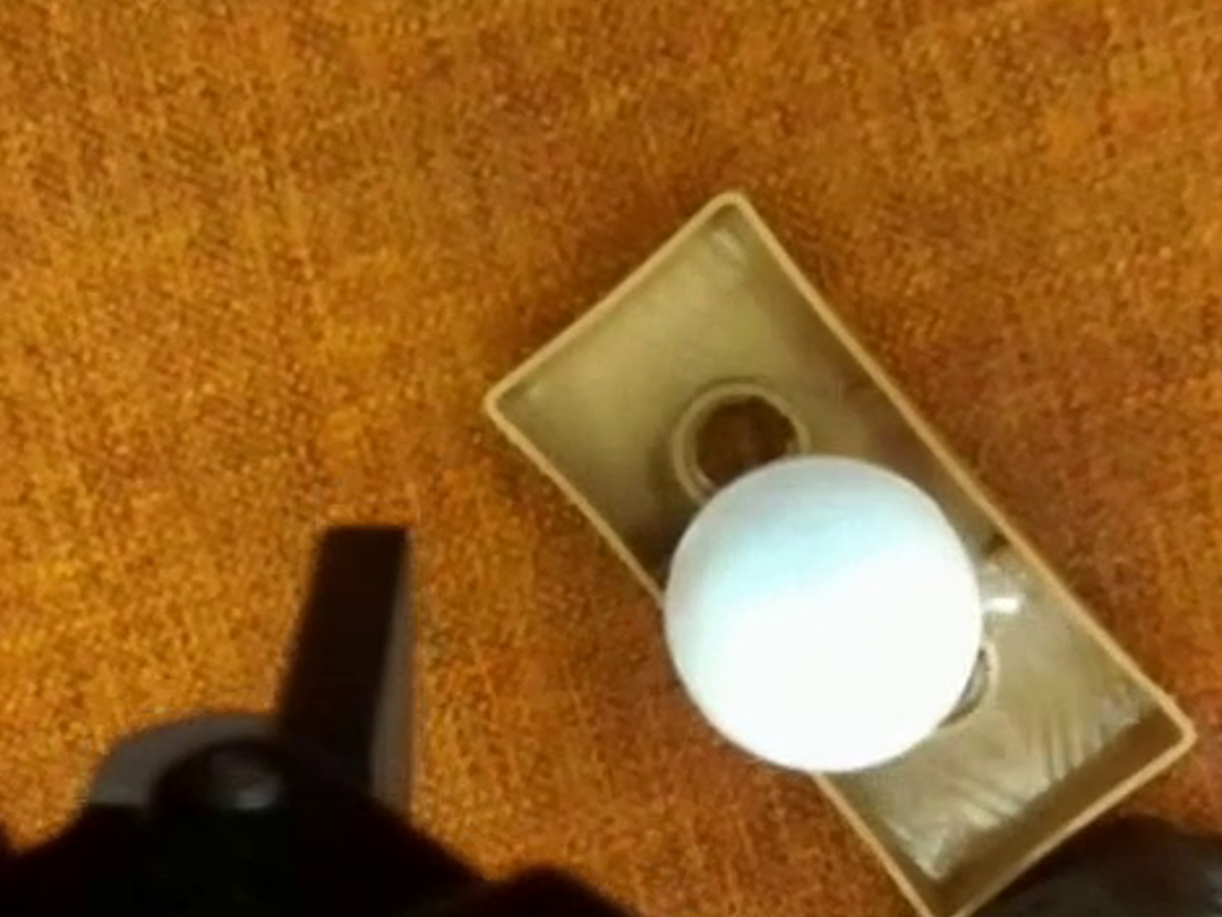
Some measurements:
Q: Does the white ball have a width larger than 5cm? Yes or no?
A: No.
Q: can you tell me if the tan tray at [708, 374] is down or up from the white ball in the picture?
A: Up.
Q: Which way must the white ball move to be centred horizontally in the photo, right or left?
A: Left.
